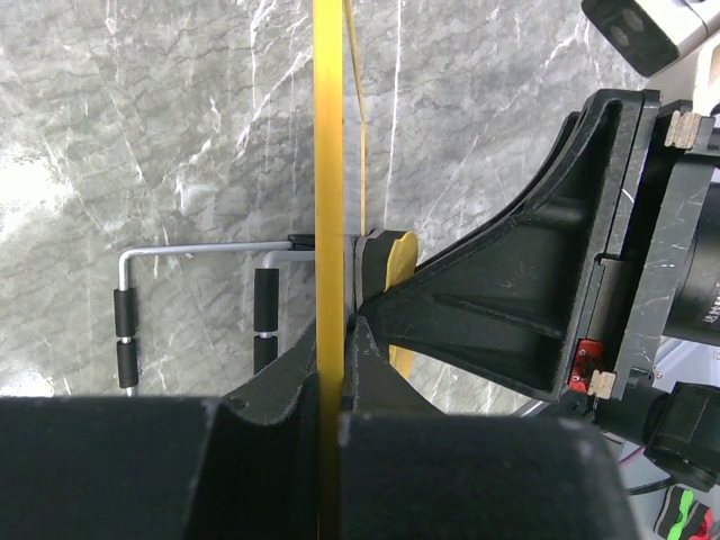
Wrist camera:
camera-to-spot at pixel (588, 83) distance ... 16.8 inches.
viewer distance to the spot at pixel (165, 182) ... 10.0 inches.
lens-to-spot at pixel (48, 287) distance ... 9.1 inches.
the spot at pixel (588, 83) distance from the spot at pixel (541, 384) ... 15.3 inches.
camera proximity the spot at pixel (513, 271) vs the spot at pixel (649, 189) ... The spot at pixel (649, 189).
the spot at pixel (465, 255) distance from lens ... 6.3 inches.
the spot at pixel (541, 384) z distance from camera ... 6.0 inches.
